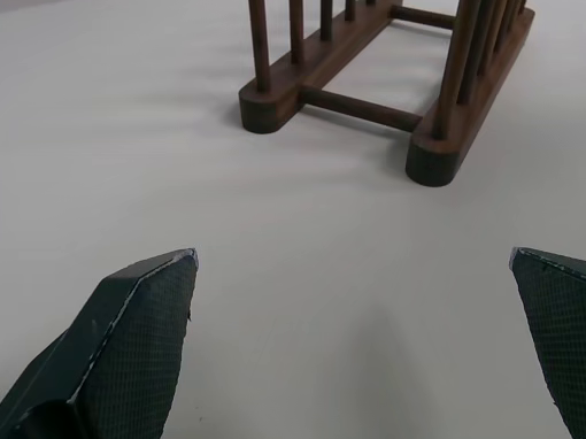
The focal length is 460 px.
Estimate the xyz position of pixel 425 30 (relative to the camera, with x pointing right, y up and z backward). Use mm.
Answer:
(101, 144, -341)

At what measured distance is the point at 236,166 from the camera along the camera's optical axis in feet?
0.697

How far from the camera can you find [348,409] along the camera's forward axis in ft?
0.410

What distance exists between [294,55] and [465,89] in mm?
99

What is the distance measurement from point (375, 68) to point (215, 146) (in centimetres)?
13.2

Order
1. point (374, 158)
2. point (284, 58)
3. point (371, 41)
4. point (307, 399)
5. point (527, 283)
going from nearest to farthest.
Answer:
point (527, 283) → point (307, 399) → point (374, 158) → point (284, 58) → point (371, 41)

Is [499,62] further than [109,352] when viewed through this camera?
Yes

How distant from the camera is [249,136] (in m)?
0.232

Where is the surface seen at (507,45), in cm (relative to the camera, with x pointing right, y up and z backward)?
(13.4, 10.9, -27.6)

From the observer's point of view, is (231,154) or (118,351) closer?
(118,351)

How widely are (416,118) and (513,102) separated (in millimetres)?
75

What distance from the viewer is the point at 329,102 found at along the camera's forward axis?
0.797 ft

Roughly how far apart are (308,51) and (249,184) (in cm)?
11.9

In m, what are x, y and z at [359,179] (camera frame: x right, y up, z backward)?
(0.030, 0.018, -0.206)

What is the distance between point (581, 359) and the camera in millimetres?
74

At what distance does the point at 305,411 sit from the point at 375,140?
0.479ft

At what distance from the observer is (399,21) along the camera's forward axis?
0.357m

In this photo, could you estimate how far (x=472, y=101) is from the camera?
224mm

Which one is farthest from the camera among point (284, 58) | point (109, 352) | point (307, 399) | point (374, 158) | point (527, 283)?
point (284, 58)

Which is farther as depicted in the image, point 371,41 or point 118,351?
point 371,41

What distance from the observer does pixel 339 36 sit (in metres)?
0.294

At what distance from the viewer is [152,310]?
78mm

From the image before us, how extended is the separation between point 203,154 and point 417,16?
217 mm
